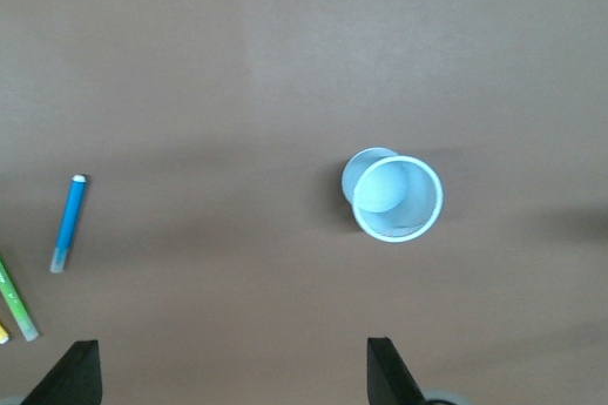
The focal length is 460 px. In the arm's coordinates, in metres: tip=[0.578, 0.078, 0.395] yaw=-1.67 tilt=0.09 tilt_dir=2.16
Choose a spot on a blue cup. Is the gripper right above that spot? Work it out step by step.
Blue cup: at (393, 193)
Spot straight below the gripper: (274, 175)
Offset right in the image ≈ 0.144 m
Offset up in the image ≈ -0.021 m
Image right, in the arm's axes = (cos(yaw), sin(yaw)) = (cos(-1.67), sin(-1.67)) = (-0.099, -0.995)
Image up, in the arm's axes = (-sin(yaw), cos(yaw)) = (0.995, -0.099)
Move = offset right * image right + offset up * image up = 0.144 * (-0.099, -0.995) + (-0.021) * (0.995, -0.099) = (-0.035, -0.141) m
Goal = tip + move = (0.578, 0.078) + (-0.035, -0.141) = (0.543, -0.063) m
Distance to move = sqrt((-0.035)^2 + (-0.141)^2) = 0.145 m
Lined up (within 0.02 m)? 0.145 >= 0.02, so no
